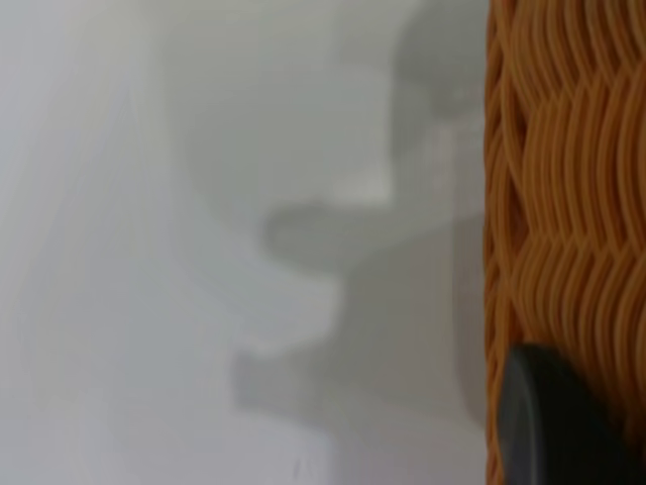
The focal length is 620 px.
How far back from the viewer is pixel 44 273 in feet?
0.97

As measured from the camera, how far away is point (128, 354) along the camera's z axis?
29.2cm

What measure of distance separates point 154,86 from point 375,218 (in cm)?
12.1

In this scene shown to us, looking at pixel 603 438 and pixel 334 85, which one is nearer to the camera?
pixel 603 438

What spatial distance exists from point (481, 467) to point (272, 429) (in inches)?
3.86

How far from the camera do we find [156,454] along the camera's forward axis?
0.958 feet

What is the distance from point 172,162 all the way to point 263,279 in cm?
7.0

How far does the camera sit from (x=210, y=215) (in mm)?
292

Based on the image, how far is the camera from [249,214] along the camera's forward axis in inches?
11.46

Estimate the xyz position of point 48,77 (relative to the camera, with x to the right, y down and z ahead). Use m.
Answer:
(-0.133, -0.082, 0.296)

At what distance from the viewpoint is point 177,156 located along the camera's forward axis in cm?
29.2

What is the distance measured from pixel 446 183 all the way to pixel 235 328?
0.12 metres

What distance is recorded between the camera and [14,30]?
29.7 cm

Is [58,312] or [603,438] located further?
[58,312]

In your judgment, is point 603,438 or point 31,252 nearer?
point 603,438

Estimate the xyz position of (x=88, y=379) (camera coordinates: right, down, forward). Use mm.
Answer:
(-114, 61, 294)

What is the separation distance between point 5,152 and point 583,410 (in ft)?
0.94

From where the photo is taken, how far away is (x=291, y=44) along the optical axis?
0.29 m

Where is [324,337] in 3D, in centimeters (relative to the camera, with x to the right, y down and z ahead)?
(-0.3, 4.1, 29.0)

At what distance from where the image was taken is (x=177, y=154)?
0.29m

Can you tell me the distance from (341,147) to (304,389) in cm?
11.5
